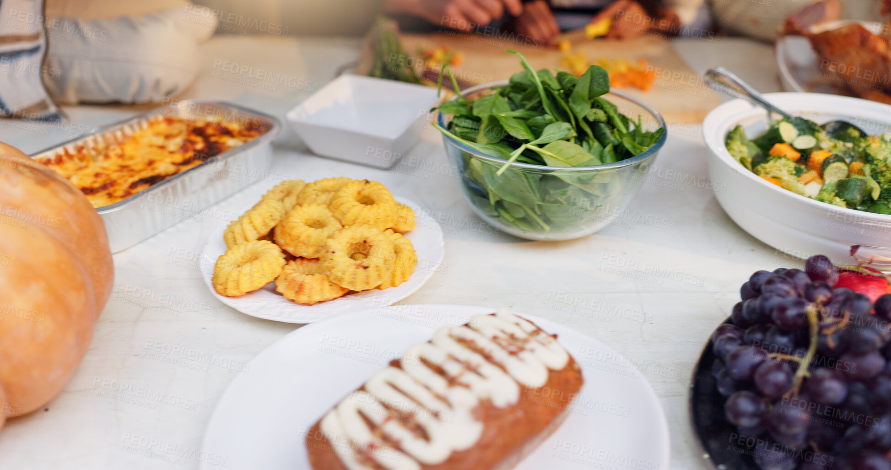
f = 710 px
(1) The metal serving spoon at (756, 97) and the white round plate at (337, 306): which of them is farther from the lens?
Solution: metal serving spoon
